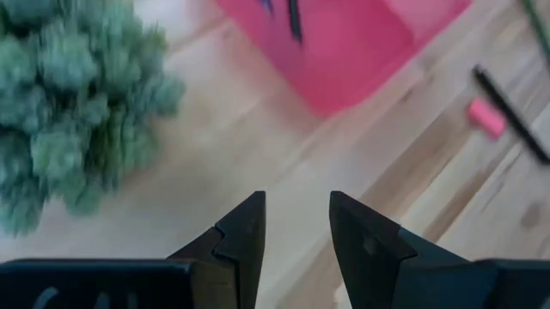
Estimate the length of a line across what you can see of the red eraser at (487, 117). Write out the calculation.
Physical size ≈ 4.9 cm
Endpoints: (471, 104), (503, 131)
Size in pixels = √((503 − 471)² + (131 − 104)²) = 42 px
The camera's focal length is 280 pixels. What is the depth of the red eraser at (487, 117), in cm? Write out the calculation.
Depth = focal length × physical size / size in pixels = 280 × 4.9 / 42 = 32.7 cm
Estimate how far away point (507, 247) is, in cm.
29.5
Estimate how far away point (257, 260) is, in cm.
8.4
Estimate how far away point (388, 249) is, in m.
0.064
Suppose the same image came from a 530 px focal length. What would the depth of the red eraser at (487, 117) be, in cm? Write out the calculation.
Depth = focal length × physical size / size in pixels = 530 × 4.9 / 42 = 61.8 cm
